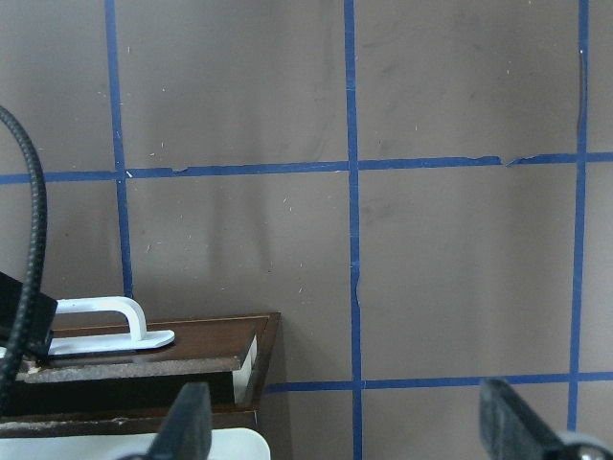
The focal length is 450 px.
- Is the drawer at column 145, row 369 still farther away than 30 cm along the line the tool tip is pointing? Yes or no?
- no
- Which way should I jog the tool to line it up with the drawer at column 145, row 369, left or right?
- left
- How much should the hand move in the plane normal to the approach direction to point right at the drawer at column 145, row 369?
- left by 12.6 cm, down by 5.2 cm
